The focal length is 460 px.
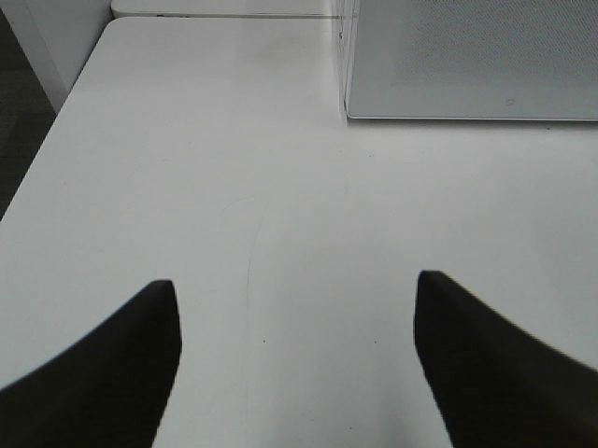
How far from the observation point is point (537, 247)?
16.83 inches

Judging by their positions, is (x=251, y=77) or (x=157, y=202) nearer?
(x=157, y=202)

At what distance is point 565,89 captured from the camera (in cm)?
48.4

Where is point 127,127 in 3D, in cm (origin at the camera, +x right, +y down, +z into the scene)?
(-19.9, -9.0, 54.2)

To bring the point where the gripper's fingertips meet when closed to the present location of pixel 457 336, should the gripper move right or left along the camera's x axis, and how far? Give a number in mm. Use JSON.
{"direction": "right", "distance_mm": 33}

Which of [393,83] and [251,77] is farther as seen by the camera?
[251,77]

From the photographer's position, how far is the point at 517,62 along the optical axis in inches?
18.09

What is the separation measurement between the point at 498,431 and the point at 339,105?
51.2 cm

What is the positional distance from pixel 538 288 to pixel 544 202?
0.340 ft

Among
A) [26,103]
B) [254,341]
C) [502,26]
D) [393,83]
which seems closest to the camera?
[254,341]

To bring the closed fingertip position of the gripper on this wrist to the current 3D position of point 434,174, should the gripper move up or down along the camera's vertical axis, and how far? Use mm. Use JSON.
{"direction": "up", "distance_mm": 63}

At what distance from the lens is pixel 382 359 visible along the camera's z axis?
1.195ft

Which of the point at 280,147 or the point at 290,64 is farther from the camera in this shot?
the point at 290,64

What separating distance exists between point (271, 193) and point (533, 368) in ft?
1.336

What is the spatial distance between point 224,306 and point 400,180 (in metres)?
0.223

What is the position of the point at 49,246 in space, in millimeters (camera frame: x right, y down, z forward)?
(-231, 40, 434)

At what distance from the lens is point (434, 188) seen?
47.6 cm

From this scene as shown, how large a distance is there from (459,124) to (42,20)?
19.27 inches

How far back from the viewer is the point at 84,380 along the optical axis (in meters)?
0.075

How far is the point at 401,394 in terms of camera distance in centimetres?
34.8

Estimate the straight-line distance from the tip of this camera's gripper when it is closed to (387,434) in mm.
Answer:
256

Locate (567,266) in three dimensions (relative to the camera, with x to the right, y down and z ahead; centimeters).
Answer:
(24.1, 5.6, 41.4)

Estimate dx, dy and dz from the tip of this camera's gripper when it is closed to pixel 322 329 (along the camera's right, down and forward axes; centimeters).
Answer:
(2.1, 7.2, 26.0)

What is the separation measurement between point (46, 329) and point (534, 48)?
0.506 m

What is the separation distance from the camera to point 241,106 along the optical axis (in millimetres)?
566

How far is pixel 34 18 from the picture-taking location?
1.675 ft

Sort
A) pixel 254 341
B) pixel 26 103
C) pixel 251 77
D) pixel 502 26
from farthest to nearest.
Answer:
pixel 26 103, pixel 251 77, pixel 502 26, pixel 254 341
